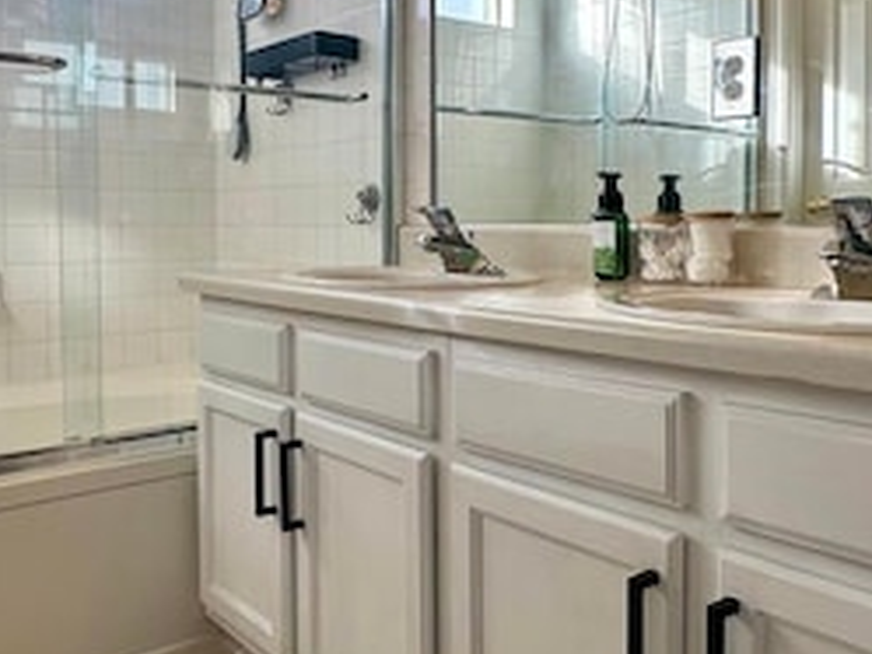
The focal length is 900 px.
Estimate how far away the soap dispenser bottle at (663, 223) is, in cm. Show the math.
Opposite edges: (664, 174), (664, 281)
Physical span ≈ 18.2 cm
Span in pixels = 281 − 174 = 107 px
Depth = focal length × physical span / span in pixels = 900 × 18.2 / 107 = 153.1 cm
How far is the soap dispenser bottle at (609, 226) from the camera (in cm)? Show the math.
Opposite edges: (611, 170), (613, 282)
Physical span ≈ 18.9 cm
Span in pixels = √((613 − 611)² + (282 − 170)²) = 112 px
Depth = focal length × physical span / span in pixels = 900 × 18.9 / 112 = 151.9 cm
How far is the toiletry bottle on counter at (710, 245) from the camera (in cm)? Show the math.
Opposite edges: (710, 212), (710, 285)
Physical span ≈ 11.7 cm
Span in pixels = 285 − 212 = 73 px
Depth = focal length × physical span / span in pixels = 900 × 11.7 / 73 = 144.2 cm
